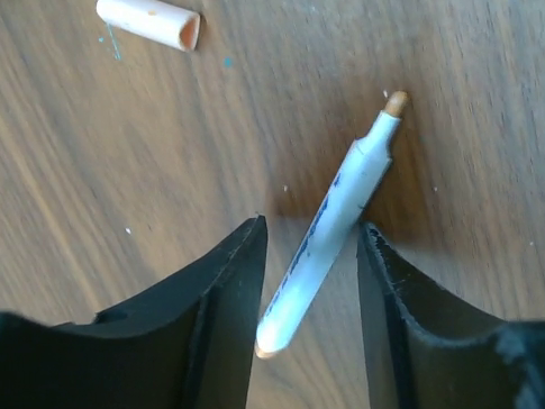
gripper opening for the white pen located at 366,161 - 0.5 inches
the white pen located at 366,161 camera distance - 5.5 inches
